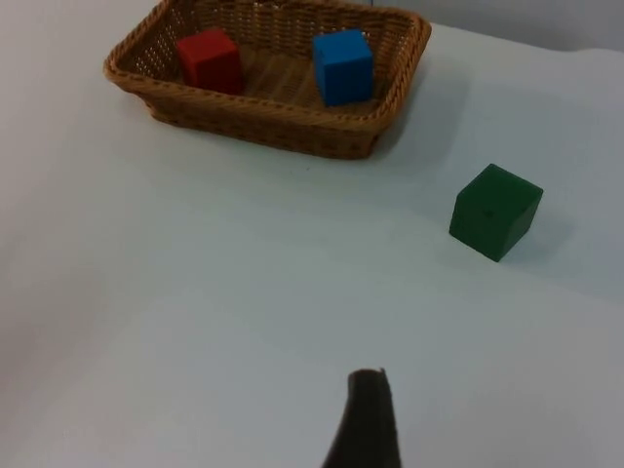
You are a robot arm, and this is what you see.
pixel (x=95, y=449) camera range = 394 millimeters
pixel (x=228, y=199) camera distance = 540 millimeters
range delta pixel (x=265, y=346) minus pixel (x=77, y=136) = -163 millimeters
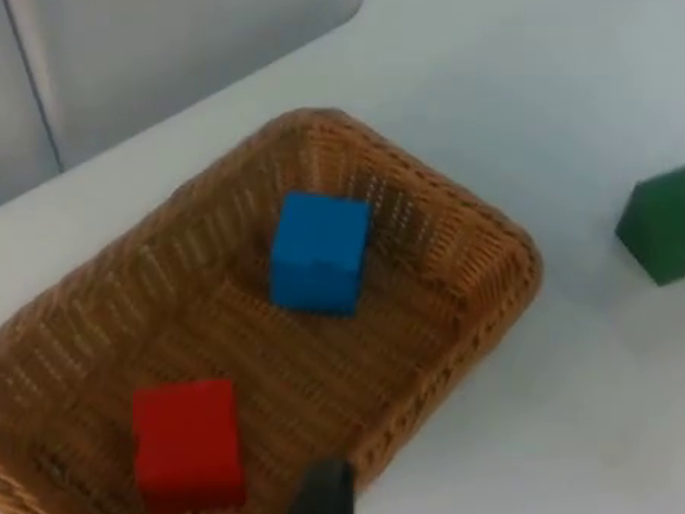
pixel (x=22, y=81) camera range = 589 millimeters
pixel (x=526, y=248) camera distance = 518 millimeters
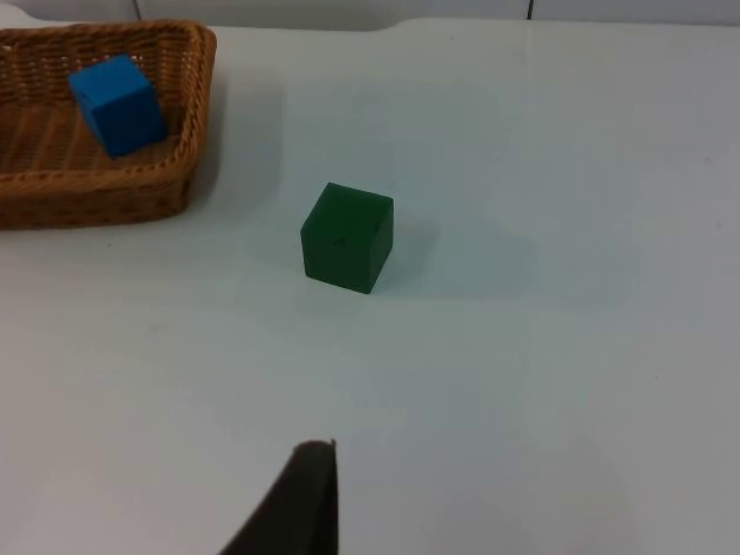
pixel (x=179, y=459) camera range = 416 millimeters
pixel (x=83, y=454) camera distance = 419 millimeters
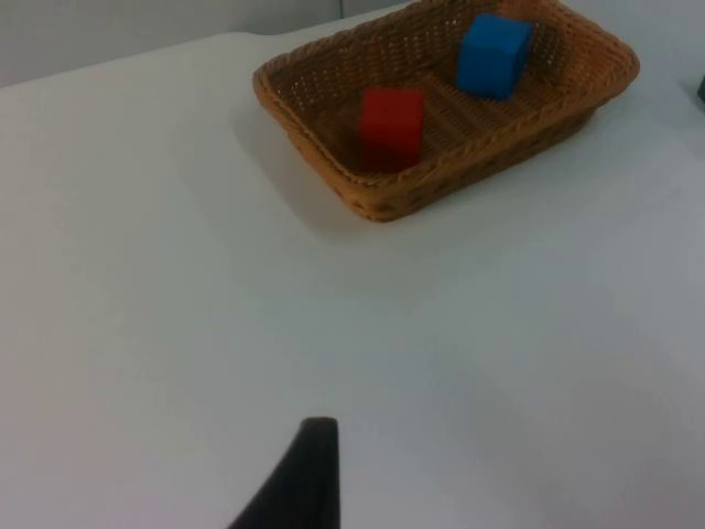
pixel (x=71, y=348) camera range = 470 millimeters
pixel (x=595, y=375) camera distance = 449 millimeters
